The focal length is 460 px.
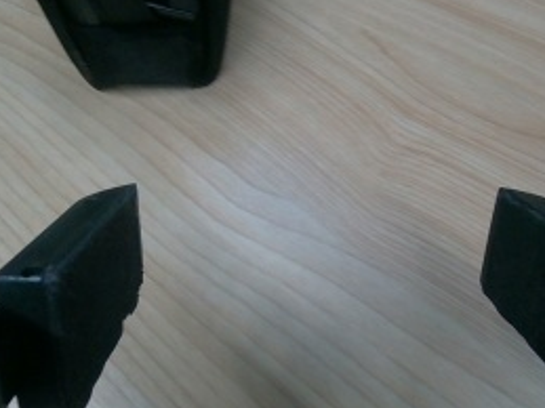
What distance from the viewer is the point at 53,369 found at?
2.64 inches

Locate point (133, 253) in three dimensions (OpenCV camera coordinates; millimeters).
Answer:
(-28, 10, 93)

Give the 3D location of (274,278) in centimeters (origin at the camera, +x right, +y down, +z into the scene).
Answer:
(0.1, 2.4, 14.7)

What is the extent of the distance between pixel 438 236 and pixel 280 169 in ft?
0.196

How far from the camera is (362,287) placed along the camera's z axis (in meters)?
0.145

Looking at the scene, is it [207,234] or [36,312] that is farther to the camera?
[207,234]

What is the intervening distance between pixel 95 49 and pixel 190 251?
0.088 metres

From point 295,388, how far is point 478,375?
0.052 meters

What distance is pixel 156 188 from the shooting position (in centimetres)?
16.6

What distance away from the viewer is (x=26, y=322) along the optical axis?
65mm

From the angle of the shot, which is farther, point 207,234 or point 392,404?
point 207,234

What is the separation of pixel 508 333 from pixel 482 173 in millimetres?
59

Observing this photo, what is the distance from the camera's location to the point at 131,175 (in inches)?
6.67

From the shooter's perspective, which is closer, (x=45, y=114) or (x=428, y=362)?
(x=428, y=362)

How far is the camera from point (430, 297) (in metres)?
0.143

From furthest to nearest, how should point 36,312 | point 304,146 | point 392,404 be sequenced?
point 304,146 → point 392,404 → point 36,312

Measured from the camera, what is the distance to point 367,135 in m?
0.178

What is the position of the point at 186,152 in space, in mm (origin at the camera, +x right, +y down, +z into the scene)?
(-33, -20, 175)

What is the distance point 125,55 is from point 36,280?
135 mm

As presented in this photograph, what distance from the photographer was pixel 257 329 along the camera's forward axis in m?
0.138

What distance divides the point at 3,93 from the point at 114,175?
73mm

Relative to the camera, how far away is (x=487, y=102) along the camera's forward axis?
0.615 ft

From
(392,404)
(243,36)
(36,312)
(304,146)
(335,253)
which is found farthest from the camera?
(243,36)
